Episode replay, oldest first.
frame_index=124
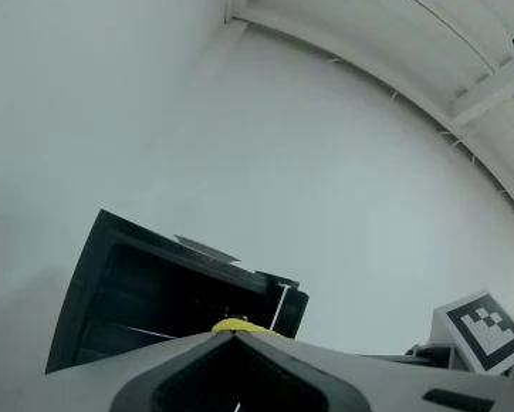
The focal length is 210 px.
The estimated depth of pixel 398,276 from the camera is 126 cm.
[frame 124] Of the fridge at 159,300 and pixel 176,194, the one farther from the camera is pixel 176,194.
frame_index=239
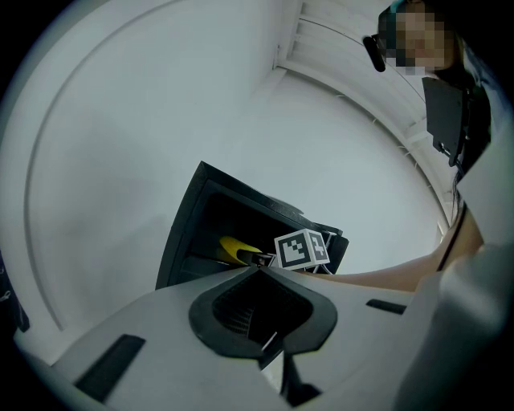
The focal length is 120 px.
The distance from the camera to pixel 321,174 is 98 cm.
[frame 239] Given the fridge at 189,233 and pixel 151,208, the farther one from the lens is pixel 151,208.
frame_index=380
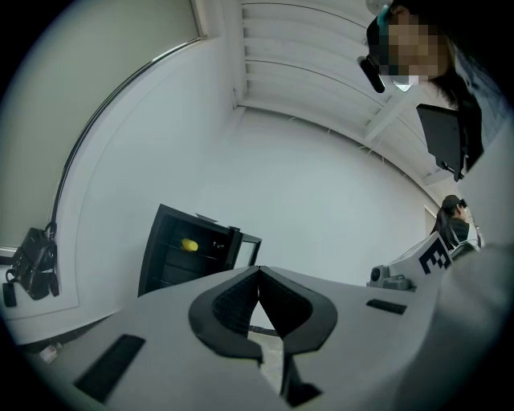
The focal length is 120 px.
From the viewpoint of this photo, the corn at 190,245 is 53 cm away.
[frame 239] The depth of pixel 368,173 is 101 cm.
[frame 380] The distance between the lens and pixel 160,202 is 83 cm.
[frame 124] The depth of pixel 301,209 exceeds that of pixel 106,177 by 41 cm.
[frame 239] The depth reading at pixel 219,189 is 18 cm.
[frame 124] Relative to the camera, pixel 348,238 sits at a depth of 122 cm.
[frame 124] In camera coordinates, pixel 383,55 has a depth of 142 cm.
